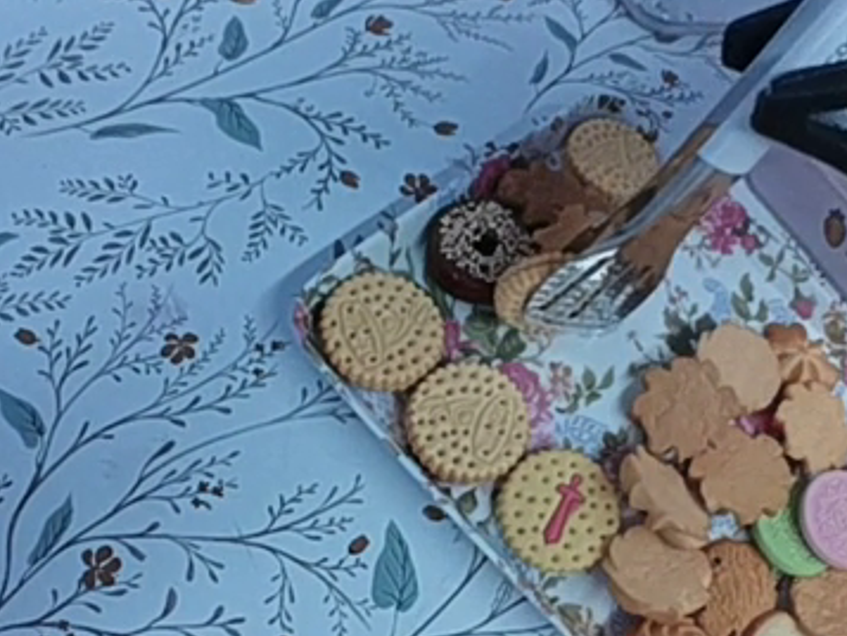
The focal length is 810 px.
The cookie located at [380, 323] is approximately 4.7cm in width.
The distance between the lens and the flowered tray located at [739, 269] is 38.2cm.
The 3D distance between the cookie located at [380, 323] and the flowered tray located at [739, 269] comes to 18.2cm.
